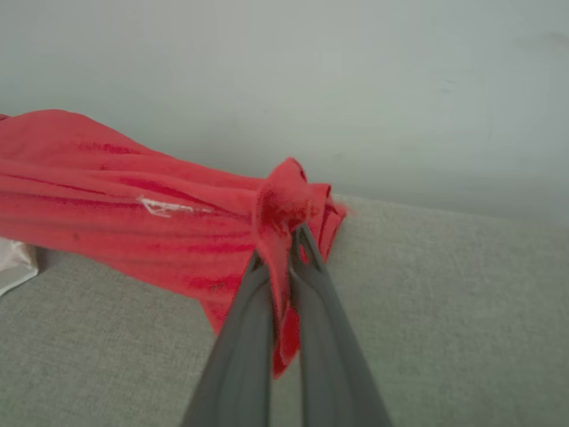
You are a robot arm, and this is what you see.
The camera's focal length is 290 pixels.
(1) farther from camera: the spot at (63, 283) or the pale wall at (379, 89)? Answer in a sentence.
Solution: Of the spot at (63, 283) and the pale wall at (379, 89), the more remote from the camera is the pale wall at (379, 89).
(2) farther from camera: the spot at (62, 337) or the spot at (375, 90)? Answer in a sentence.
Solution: Of the spot at (62, 337) and the spot at (375, 90), the more remote from the camera is the spot at (375, 90).
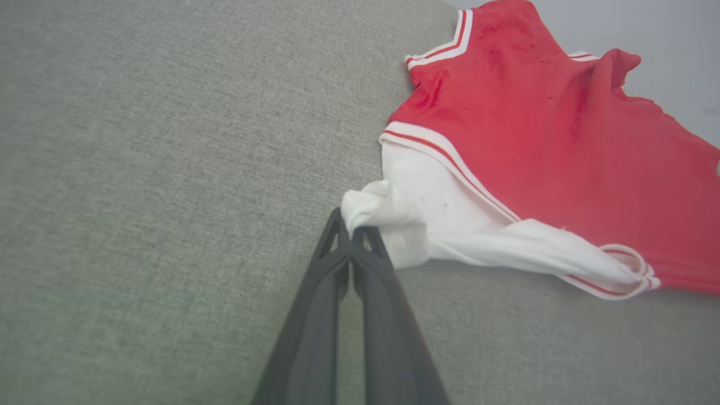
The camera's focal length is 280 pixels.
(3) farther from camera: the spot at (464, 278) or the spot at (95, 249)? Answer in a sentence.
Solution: Of the spot at (464, 278) and the spot at (95, 249), the more remote from the camera is the spot at (464, 278).
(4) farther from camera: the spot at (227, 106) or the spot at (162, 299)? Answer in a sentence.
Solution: Of the spot at (227, 106) and the spot at (162, 299), the more remote from the camera is the spot at (227, 106).
